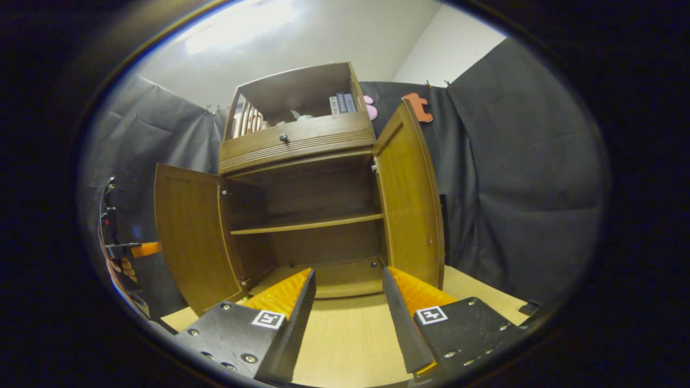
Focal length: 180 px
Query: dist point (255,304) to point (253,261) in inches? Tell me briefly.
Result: Close to 24.2 in.
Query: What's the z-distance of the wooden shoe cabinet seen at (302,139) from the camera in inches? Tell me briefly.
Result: 18.2 in, roughly.
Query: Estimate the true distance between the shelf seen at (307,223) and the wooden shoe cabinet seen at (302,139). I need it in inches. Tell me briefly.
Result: About 11.1 in.
